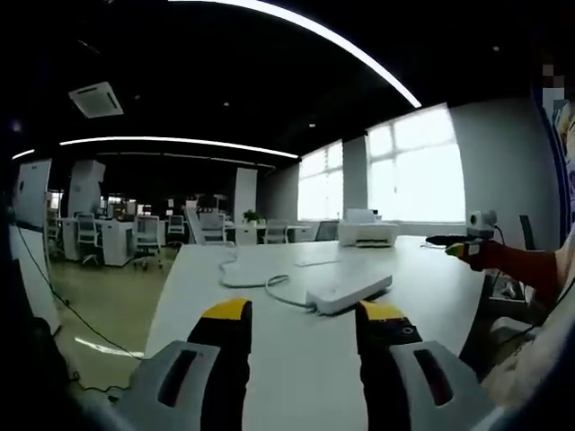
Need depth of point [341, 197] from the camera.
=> Around 380.1 cm
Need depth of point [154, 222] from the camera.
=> Around 253.3 cm
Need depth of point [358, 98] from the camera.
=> Around 258.6 cm
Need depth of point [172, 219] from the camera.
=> Around 439.6 cm
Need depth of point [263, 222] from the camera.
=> Around 397.5 cm
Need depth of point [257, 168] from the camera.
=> Around 617.9 cm
